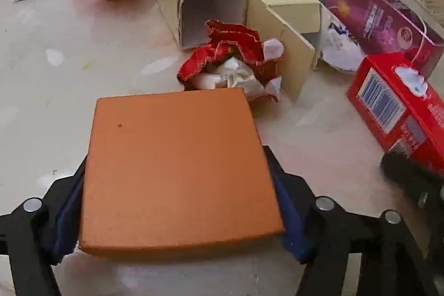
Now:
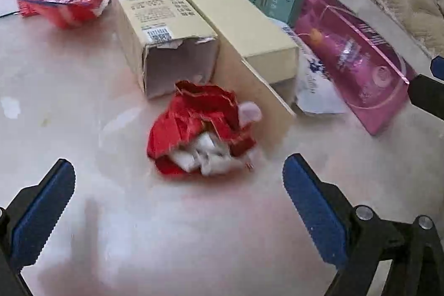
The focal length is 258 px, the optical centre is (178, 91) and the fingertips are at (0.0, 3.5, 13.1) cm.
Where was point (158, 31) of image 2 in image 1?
out of view
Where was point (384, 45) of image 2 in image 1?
[406, 11]
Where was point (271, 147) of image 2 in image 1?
[296, 92]
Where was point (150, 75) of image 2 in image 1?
[184, 22]
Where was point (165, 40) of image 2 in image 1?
out of view
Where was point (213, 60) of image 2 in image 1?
[242, 14]
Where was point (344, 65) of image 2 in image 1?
[370, 32]
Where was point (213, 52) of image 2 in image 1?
[242, 7]
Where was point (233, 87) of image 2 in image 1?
[258, 30]
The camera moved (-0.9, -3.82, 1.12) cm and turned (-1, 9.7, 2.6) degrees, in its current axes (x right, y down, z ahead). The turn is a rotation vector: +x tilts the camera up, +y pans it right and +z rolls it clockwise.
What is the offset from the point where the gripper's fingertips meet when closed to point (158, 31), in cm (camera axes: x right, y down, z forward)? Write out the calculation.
Same point in image 1: out of view, so can't triangulate
Depth by eye ≈ 14.9 cm
Right of the camera = (x − centre x) × depth / focal length = (158 − 178) × 14.9 / 258 = -1.2 cm
Down from the camera = (y − centre y) × depth / focal length = (31 − 91) × 14.9 / 258 = -3.5 cm
Offset = (right, down, depth) − fingertips = (-1.2, -3.5, 14.9) − (0.0, 3.5, 13.1) = (-1.2, -7.0, 1.8) cm
Between the fingers? no
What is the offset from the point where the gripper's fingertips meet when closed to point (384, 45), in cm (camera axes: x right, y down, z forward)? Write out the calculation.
Same point in image 1: (406, 11)
Lens distortion: too large to triangulate
Depth by eye ≈ 14.8 cm
Right of the camera ≈ 15.7 cm
Down from the camera ≈ -3.5 cm
Offset = (right, down, depth) − fingertips = (15.7, -3.5, 14.8) − (0.0, 3.5, 13.1) = (15.7, -7.0, 1.7) cm
Between the fingers? no
